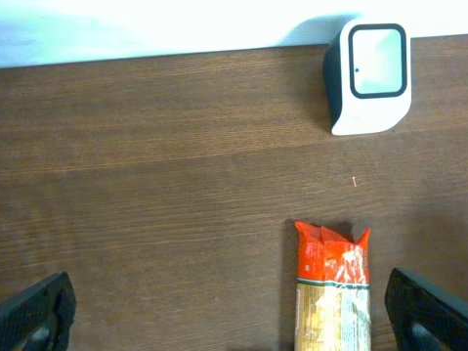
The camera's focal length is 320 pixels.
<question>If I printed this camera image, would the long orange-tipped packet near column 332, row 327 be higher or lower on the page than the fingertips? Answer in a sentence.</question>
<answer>In the camera image, the long orange-tipped packet near column 332, row 327 appears lower than the fingertips.</answer>
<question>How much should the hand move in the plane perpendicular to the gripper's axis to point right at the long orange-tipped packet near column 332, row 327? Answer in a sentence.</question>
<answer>The offset is 4.3 in right and 9.0 in down.</answer>
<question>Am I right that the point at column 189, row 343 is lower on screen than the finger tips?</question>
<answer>Yes.</answer>
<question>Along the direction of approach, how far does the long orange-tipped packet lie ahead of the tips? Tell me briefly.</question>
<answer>Still 6.6 in.</answer>
